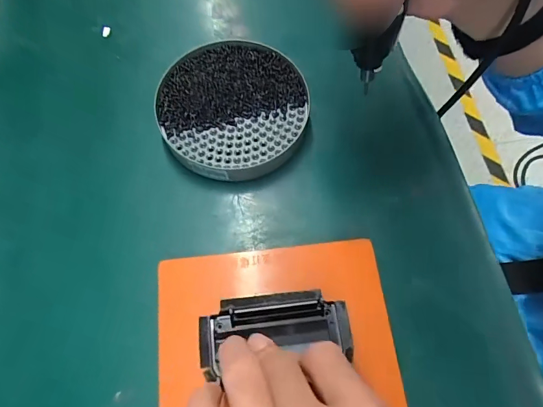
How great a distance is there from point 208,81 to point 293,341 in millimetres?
199

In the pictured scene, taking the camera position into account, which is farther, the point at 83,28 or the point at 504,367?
the point at 83,28

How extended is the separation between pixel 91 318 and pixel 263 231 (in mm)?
126

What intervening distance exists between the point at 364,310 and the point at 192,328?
10.6 centimetres

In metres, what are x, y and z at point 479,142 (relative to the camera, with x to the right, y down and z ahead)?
(0.638, -0.186, 1.177)

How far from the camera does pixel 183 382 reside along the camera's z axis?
218 millimetres

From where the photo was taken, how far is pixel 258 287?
240 millimetres

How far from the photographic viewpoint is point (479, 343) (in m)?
0.25

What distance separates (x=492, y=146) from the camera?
1.16 m

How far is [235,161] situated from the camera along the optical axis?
0.918 ft

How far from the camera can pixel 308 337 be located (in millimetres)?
230

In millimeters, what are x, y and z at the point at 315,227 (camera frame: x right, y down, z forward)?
(31, 17, 275)

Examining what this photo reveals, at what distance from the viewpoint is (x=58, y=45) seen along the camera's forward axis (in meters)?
0.33

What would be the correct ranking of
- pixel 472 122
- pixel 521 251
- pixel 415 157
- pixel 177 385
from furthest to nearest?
pixel 472 122
pixel 521 251
pixel 415 157
pixel 177 385

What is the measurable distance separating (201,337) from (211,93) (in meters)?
0.18

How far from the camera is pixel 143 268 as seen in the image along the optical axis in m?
0.26

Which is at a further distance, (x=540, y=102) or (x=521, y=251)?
(x=521, y=251)

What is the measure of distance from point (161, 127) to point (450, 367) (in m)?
0.26

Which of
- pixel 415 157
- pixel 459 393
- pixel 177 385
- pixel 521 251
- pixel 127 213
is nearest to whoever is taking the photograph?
pixel 177 385

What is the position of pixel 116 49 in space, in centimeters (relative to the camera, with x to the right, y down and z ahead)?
(-13.5, -13.4, 33.3)

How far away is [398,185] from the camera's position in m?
0.29

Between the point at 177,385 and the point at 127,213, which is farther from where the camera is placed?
the point at 127,213
